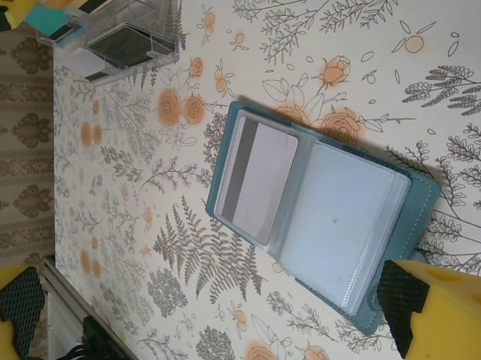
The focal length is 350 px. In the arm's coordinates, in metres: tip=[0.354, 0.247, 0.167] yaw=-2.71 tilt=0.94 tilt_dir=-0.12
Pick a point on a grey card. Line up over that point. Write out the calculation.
Grey card: at (261, 178)
Spot straight below the gripper: (406, 209)
Error right in the picture ≈ -0.100 m
Error up in the picture ≈ 0.011 m
Picture right, in the arm's axes = (cos(yaw), sin(yaw)) = (cos(-2.71), sin(-2.71)) = (-0.908, -0.418)
Picture up, in the arm's axes = (-sin(yaw), cos(yaw)) = (0.418, -0.908)
Move = error right * picture right + error up * picture up = -0.100 * (-0.908, -0.418) + 0.011 * (0.418, -0.908) = (0.095, 0.032) m
Target = tip + move = (0.354, 0.247) + (0.095, 0.032) = (0.449, 0.279) m
Distance to move = sqrt(0.095^2 + 0.032^2) = 0.100 m
Lined up before the move (within 0.02 m)? 0.100 >= 0.02, so no
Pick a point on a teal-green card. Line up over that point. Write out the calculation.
Teal-green card: at (52, 20)
Spot straight below the gripper: (406, 209)
Error right in the picture ≈ -0.317 m
Error up in the picture ≈ 0.175 m
Picture right, in the arm's axes = (cos(yaw), sin(yaw)) = (cos(-2.71), sin(-2.71)) = (-0.908, -0.418)
Picture up, in the arm's axes = (-sin(yaw), cos(yaw)) = (0.418, -0.908)
Move = error right * picture right + error up * picture up = -0.317 * (-0.908, -0.418) + 0.175 * (0.418, -0.908) = (0.361, -0.026) m
Target = tip + move = (0.354, 0.247) + (0.361, -0.026) = (0.715, 0.221) m
Distance to move = sqrt(0.361^2 + (-0.026)^2) = 0.362 m
Lined up before the move (within 0.02 m)? 0.362 >= 0.02, so no
